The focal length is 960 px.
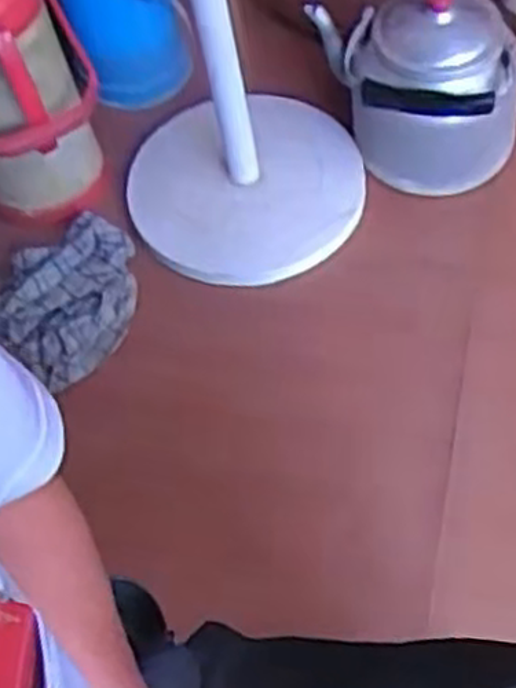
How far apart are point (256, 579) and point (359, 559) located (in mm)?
121

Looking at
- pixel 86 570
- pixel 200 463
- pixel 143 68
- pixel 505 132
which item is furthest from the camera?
pixel 143 68

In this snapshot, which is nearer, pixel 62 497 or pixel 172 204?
pixel 62 497

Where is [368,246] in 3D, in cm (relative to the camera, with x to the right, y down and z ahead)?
(13.6, -11.6, 121.1)

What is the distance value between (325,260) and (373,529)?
0.35 meters

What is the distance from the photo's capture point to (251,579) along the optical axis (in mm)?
1047

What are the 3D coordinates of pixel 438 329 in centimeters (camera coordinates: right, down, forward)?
(21.5, -1.7, 115.2)

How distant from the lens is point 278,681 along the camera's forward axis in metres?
0.50

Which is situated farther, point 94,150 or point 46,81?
point 94,150

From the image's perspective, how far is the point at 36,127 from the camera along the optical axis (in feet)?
3.62

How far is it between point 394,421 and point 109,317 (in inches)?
13.96

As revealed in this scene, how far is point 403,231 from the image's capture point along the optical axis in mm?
1223

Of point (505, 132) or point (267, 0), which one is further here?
point (267, 0)

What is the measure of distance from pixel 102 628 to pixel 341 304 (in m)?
0.74

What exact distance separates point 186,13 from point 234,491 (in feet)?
1.99

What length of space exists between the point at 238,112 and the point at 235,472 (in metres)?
0.42

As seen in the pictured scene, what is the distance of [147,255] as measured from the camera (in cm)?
122.7

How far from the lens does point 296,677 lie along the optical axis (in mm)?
503

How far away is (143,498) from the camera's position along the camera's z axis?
1075 millimetres

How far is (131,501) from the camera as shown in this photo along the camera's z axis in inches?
42.38

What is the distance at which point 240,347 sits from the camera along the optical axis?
1.13 metres

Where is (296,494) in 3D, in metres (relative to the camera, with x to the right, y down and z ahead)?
(0.041, 0.163, 1.036)

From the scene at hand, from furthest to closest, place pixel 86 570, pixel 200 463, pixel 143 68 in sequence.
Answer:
pixel 143 68 → pixel 200 463 → pixel 86 570
